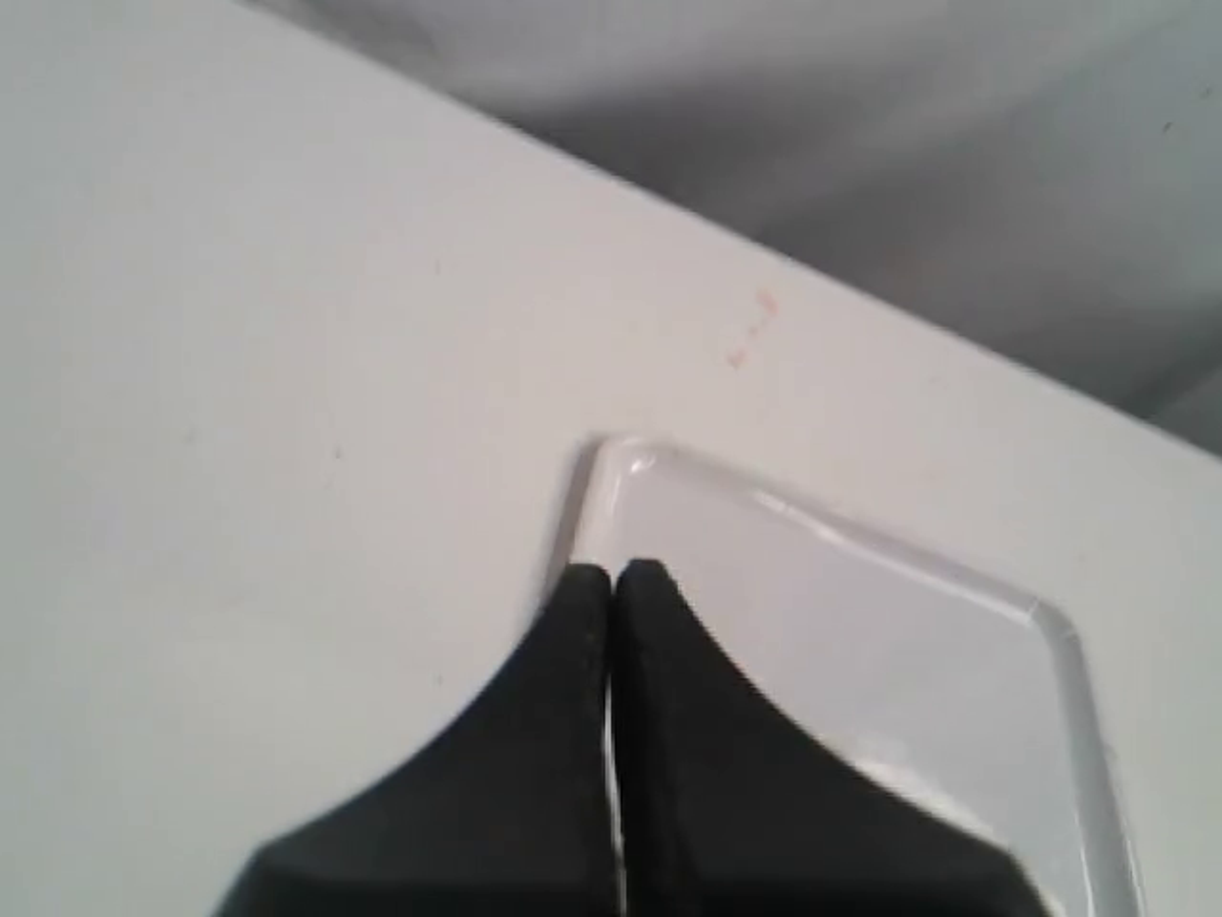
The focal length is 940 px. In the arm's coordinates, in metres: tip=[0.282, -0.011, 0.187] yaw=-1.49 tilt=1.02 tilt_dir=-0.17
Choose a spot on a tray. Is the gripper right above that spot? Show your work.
Tray: at (860, 669)
Going straight down, the gripper lands at: (336, 910)
Offset right in the image ~ 0.213 m
Offset up in the image ~ 0.107 m
Image right, in the arm's axes = (cos(yaw), sin(yaw)) = (cos(-1.49), sin(-1.49)) = (0.081, -0.997)
Image up, in the arm's axes = (-sin(yaw), cos(yaw)) = (0.997, 0.081)
Move = offset right * image right + offset up * image up = 0.213 * (0.081, -0.997) + 0.107 * (0.997, 0.081) = (0.124, -0.204) m
Goal = tip + move = (0.282, -0.011) + (0.124, -0.204) = (0.406, -0.215) m
Distance to move = sqrt(0.124**2 + (-0.204)**2) = 0.239 m
Lined up (within 0.02 m)? 0.239 >= 0.02, so no
